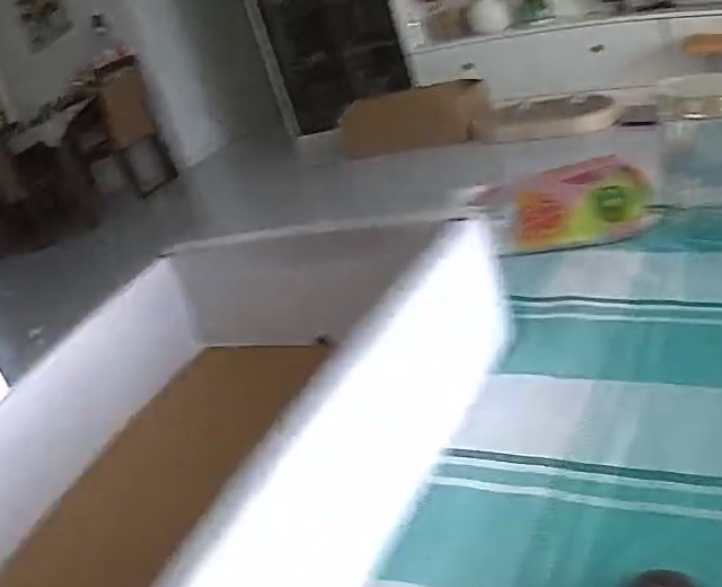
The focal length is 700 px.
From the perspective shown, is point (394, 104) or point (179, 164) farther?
point (179, 164)

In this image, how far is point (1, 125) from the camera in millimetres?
4763

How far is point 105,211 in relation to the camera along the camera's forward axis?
14.073ft

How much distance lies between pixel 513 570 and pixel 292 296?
0.969 feet

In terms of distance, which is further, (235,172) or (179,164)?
(179,164)

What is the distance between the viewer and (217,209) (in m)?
3.28

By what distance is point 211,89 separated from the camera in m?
4.47

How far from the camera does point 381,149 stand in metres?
3.00

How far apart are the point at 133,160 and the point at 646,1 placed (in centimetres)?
306.3

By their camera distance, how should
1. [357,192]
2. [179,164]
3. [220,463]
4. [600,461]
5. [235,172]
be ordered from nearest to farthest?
[600,461], [220,463], [357,192], [235,172], [179,164]

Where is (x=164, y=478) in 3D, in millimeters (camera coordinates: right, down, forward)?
(-135, 118, 443)

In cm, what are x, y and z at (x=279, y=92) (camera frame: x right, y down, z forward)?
(-45.3, -106.6, 356.0)

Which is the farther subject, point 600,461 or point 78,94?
point 78,94

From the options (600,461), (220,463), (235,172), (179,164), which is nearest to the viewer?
(600,461)

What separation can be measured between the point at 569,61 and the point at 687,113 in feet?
7.95

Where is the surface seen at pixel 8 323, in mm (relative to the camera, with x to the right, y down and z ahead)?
(-1715, 73, 3063)

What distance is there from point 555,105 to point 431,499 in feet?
8.61

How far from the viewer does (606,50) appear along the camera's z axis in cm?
258.1

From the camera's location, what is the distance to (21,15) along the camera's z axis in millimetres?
4421

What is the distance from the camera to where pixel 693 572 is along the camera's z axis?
25.1cm

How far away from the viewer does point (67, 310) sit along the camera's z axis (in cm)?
283.0

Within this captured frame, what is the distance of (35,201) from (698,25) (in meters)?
3.82

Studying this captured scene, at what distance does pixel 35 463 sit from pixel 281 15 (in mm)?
3251
